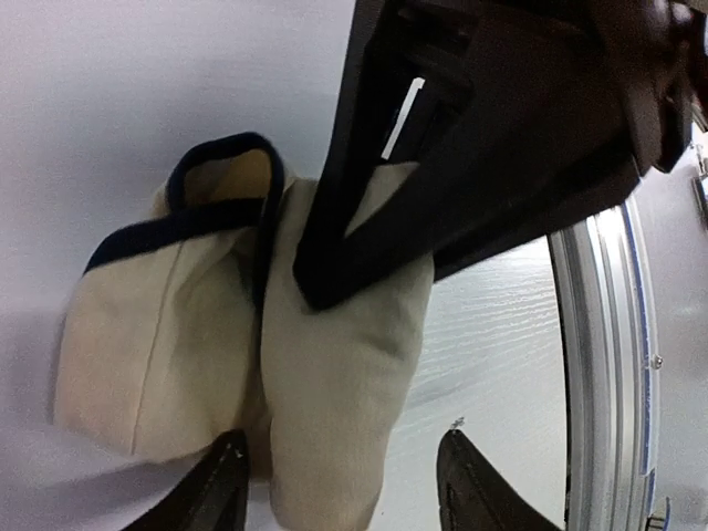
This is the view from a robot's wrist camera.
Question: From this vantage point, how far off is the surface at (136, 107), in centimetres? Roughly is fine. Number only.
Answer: 10

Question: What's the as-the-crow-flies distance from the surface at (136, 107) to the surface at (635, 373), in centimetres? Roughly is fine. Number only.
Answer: 30

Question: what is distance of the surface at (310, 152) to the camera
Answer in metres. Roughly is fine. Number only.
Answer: 0.13

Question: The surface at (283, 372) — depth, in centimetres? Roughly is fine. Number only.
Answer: 8

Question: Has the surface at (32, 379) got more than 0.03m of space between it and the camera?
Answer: yes

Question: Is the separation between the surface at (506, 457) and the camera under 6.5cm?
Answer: no

